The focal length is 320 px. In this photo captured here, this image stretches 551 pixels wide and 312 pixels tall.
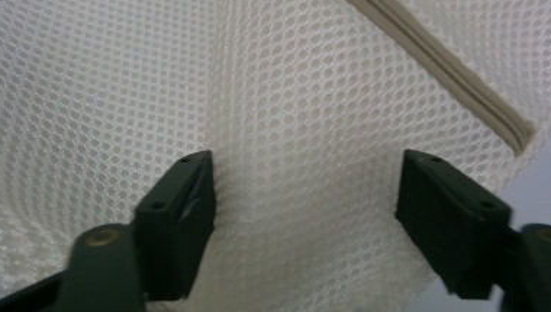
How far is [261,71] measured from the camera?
11.6 cm

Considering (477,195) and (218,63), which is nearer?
(477,195)

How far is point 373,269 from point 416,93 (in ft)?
0.22

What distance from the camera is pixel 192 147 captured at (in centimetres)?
11.7

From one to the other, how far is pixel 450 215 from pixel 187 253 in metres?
0.06

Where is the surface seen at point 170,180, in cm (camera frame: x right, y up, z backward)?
(-2.7, -0.6, -8.1)

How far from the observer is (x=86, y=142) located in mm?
113

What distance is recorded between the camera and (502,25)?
13.5cm

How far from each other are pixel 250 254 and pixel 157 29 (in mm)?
102

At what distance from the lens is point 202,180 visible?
0.290 feet

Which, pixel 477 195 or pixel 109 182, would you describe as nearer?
pixel 477 195

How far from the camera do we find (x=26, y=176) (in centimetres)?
11.0

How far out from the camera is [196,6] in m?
0.14

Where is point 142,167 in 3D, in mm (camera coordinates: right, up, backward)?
(-47, -4, -113)

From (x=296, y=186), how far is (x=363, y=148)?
0.098 feet

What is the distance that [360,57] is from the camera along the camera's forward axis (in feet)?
0.39

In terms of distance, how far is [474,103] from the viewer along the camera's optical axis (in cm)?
11.7

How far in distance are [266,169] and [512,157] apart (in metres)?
0.10

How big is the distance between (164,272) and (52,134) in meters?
0.08

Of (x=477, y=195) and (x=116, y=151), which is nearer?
(x=477, y=195)

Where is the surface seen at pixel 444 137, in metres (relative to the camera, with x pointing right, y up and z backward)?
(0.064, 0.007, -0.119)
